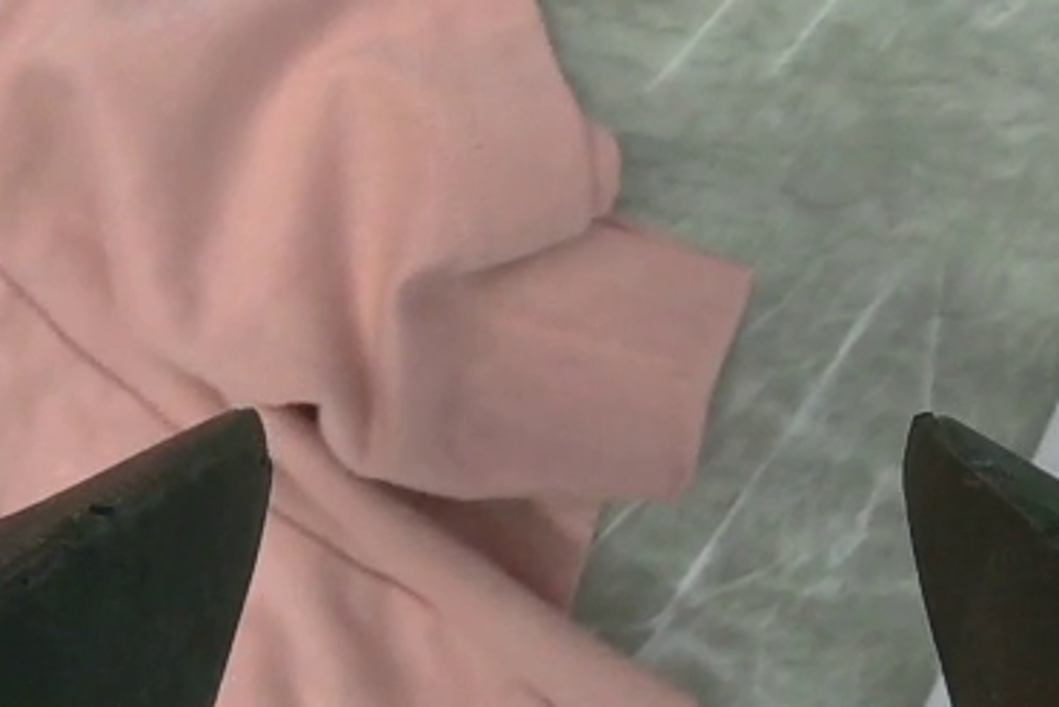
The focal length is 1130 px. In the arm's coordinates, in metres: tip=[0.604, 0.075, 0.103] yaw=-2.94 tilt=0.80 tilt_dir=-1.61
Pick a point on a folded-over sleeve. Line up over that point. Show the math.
Folded-over sleeve: at (513, 310)
Where the gripper would land: (501, 352)
Offset right in the image ≈ 0.003 m
Offset up in the image ≈ 0.009 m
Image right, in the arm's axes = (cos(yaw), sin(yaw)) = (cos(-2.94), sin(-2.94)) = (-0.980, -0.200)
Image up, in the arm's axes = (-sin(yaw), cos(yaw)) = (0.200, -0.980)
Move = offset right × image right + offset up × image up = 0.003 × (-0.980, -0.200) + 0.009 × (0.200, -0.980) = (-0.001, -0.009) m
Target = tip + move = (0.604, 0.075) + (-0.001, -0.009) = (0.603, 0.066) m
Distance to move = √((-0.001)² + (-0.009)²) = 0.009 m
Already lined up (within 0.02 m)? 0.009 < 0.02, so yes
